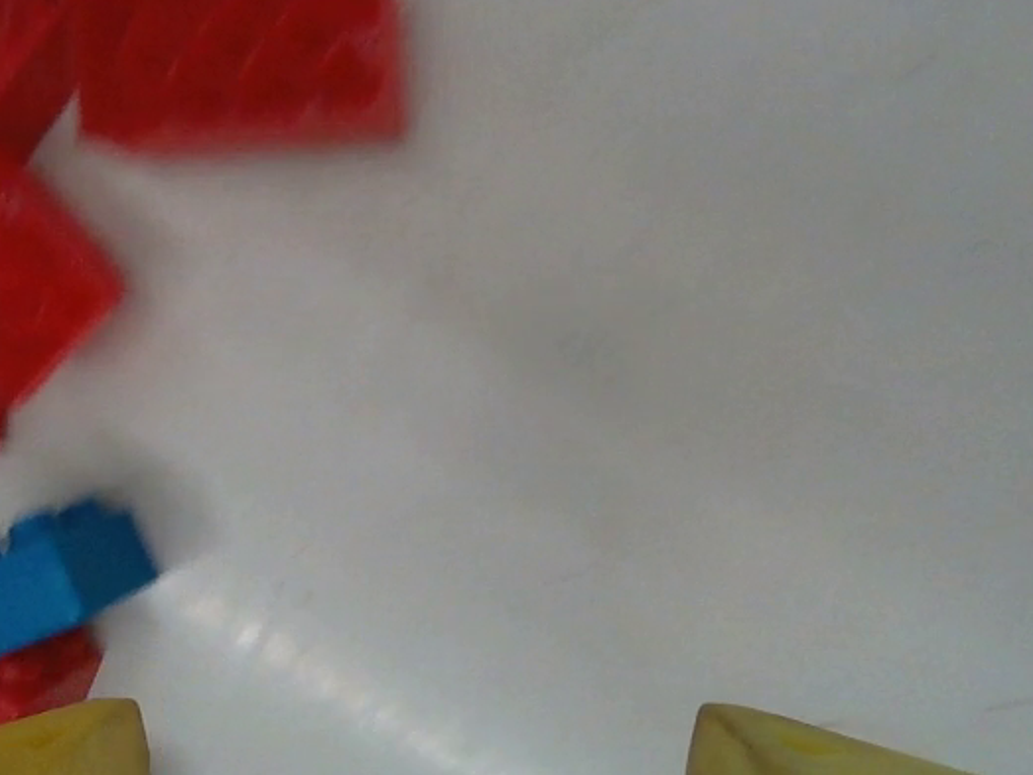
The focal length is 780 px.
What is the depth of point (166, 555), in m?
0.185
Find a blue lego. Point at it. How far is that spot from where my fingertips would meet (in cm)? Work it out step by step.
Where the fingertips would meet: at (419, 740), depth ~ 9.4 cm
Blue lego: at (48, 578), depth ~ 15.7 cm
Ahead = object depth - fingertip depth = 15.7 - 9.4 = 6.3 cm
Right of the fingertips ~ -7.4 cm
Down from the fingertips ~ -1.0 cm
Total distance = sqrt(ahead**2 + right**2 + down**2) = sqrt(6.3**2 + (-7.4)**2 + (-1.0)**2) = 9.8 cm
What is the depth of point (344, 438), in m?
0.173
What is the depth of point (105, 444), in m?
0.184
